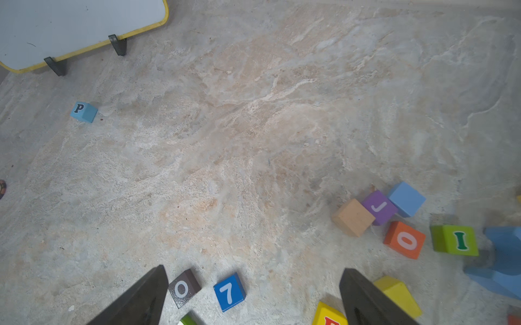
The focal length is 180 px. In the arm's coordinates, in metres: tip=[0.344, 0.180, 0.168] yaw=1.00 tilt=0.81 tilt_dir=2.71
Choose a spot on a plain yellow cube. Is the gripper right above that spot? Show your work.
Plain yellow cube: pixel (395, 289)
Where the gripper would land: (269, 254)
Gap right in the picture ≈ 0.131 m
Gap up in the picture ≈ -0.026 m
Picture right, in the arm's axes = (cos(yaw), sin(yaw)) = (cos(1.00), sin(1.00)) = (0.540, 0.841)
Picture up, in the arm's axes = (-sin(yaw), cos(yaw)) = (-0.841, 0.540)
Move = gap right × picture right + gap up × picture up = 0.131 × (0.540, 0.841) + (-0.026) × (-0.841, 0.540) = (0.093, 0.096) m
Goal = tip + move = (0.344, 0.180) + (0.093, 0.096) = (0.437, 0.276) m
Length of the move = √(0.093² + 0.096²) = 0.134 m
Lined up (within 0.02 m)? 0.134 ≥ 0.02, so no
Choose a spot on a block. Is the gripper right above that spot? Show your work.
Block: pixel (353, 219)
Where the gripper would land: (269, 254)
Gap right in the picture ≈ 0.100 m
Gap up in the picture ≈ 0.039 m
Picture right, in the arm's axes = (cos(yaw), sin(yaw)) = (cos(1.00), sin(1.00)) = (0.540, 0.841)
Picture up, in the arm's axes = (-sin(yaw), cos(yaw)) = (-0.841, 0.540)
Move = gap right × picture right + gap up × picture up = 0.100 × (0.540, 0.841) + 0.039 × (-0.841, 0.540) = (0.021, 0.105) m
Goal = tip + move = (0.344, 0.180) + (0.021, 0.105) = (0.365, 0.285) m
Length of the move = √(0.021² + 0.105²) = 0.107 m
Lined up (within 0.02 m)? 0.107 ≥ 0.02, so no
